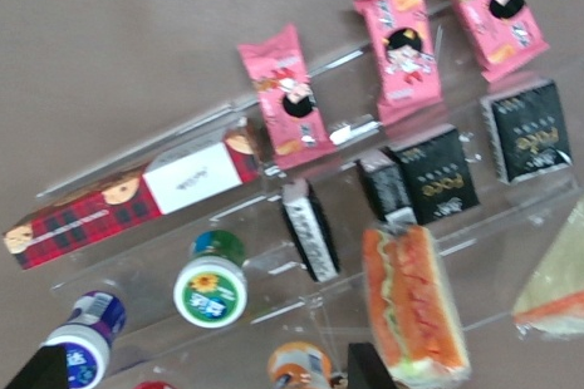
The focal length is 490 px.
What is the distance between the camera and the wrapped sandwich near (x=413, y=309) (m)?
Roughly 0.311 metres from the viewpoint.
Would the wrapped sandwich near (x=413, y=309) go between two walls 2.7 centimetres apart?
no
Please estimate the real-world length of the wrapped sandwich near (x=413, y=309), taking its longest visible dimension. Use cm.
It comes to about 11.1 centimetres.
